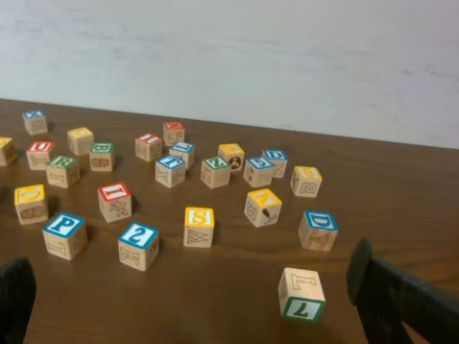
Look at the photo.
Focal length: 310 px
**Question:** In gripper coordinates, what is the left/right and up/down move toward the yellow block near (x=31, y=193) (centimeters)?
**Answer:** left: 17.5, down: 9.2

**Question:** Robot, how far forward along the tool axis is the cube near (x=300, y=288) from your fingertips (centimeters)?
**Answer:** 12.4

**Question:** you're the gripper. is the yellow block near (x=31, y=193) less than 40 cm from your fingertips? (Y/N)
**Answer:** Y

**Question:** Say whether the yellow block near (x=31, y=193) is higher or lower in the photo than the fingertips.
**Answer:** higher

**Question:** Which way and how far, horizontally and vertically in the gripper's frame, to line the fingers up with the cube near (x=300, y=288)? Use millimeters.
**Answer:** right: 92, down: 125

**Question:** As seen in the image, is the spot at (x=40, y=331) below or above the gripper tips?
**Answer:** below

